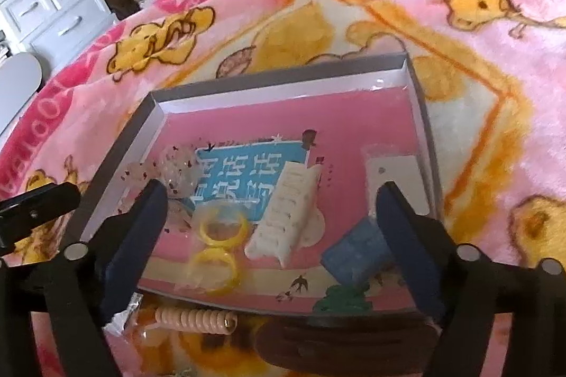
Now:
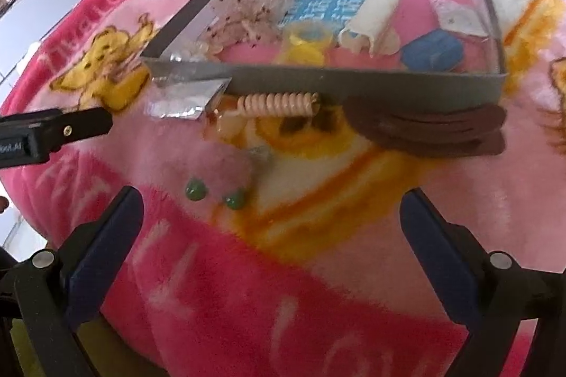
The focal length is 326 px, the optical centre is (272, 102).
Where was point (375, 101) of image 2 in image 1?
[293, 321]
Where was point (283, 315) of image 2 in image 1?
out of view
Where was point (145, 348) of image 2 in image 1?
out of view
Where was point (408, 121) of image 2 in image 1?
[330, 343]
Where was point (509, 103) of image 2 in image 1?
hidden
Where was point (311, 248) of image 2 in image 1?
out of view
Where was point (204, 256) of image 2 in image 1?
out of view
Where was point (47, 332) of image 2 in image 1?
on the gripper
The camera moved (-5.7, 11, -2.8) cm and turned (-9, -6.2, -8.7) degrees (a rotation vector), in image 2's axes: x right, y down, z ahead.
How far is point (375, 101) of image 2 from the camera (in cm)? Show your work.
Match in image 1: (293, 321)
Lens distortion: too large to triangulate
Depth by eye ≈ 21.3 cm
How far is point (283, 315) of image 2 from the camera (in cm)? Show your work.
Match in image 1: out of view, so can't triangulate
Depth by eye ≈ 14.2 cm
